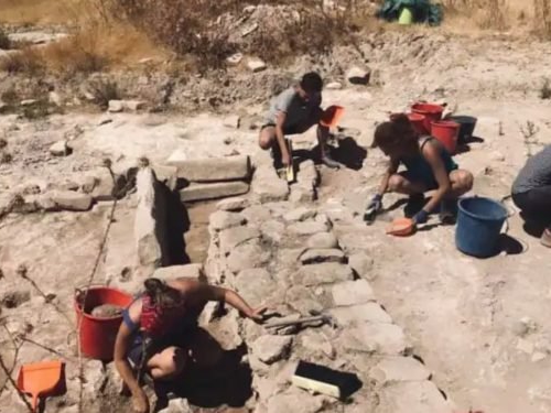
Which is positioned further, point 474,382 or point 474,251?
point 474,251

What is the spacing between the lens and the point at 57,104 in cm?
933

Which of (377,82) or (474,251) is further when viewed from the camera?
(377,82)

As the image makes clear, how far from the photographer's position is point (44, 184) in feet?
23.5

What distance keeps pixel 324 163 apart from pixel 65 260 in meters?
2.69

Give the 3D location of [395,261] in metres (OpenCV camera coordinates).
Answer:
(0.91, 0.42, 5.14)

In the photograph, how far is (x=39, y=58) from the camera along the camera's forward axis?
10.4m

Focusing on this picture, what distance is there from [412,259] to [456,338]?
95cm

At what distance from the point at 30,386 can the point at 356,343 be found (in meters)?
1.96

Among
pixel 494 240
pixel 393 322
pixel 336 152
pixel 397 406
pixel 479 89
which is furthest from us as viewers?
pixel 479 89

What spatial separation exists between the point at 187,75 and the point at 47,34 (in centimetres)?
572

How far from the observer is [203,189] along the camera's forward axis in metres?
6.92

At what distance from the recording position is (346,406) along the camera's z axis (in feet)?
11.5

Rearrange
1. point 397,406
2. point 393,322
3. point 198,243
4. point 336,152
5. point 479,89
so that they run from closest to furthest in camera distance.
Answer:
point 397,406 → point 393,322 → point 198,243 → point 336,152 → point 479,89

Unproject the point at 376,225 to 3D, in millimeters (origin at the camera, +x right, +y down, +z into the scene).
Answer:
(847, 157, 5659)

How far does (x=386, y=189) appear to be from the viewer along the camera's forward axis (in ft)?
18.4

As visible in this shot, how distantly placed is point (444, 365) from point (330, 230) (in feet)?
5.08

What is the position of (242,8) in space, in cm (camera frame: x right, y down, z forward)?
(-53, -326, 1121)

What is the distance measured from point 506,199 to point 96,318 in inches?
145

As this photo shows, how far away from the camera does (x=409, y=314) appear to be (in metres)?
4.57

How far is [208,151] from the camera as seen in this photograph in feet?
25.5

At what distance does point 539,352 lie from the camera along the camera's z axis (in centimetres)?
410

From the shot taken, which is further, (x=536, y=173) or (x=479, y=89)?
(x=479, y=89)
